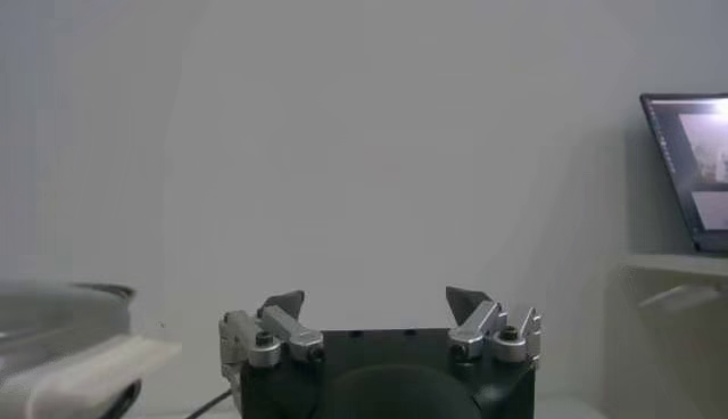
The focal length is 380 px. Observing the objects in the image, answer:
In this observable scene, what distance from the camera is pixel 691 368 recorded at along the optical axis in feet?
1.913

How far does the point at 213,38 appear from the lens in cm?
55.5

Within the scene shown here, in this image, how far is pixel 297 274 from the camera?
573mm

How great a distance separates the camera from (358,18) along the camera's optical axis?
1.895 feet

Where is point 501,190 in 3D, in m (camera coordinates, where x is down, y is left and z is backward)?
(-0.040, -0.214, -0.595)

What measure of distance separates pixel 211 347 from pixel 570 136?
659 millimetres

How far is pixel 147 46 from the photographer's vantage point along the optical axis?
0.547 metres

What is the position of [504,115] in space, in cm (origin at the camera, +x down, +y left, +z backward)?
(-16.0, -22.1, -59.7)

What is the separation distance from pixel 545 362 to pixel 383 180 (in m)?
0.387

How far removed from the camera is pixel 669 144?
22.00 inches

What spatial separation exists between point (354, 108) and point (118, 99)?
0.346 metres

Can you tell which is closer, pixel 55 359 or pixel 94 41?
pixel 55 359

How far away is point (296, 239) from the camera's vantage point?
1.878 feet

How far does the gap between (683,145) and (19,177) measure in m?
0.978

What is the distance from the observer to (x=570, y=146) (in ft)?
1.983

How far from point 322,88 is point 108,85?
1.023ft

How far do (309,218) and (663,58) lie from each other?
2.101 feet

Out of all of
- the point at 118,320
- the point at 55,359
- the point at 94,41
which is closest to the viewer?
the point at 55,359

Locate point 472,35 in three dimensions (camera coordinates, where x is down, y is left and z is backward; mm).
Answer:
(-286, -169, -593)

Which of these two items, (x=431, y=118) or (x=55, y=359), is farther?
(x=431, y=118)

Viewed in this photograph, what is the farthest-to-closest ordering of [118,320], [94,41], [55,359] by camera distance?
[94,41], [118,320], [55,359]

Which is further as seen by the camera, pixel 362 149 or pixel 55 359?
pixel 362 149

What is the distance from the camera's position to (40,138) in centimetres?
53.6
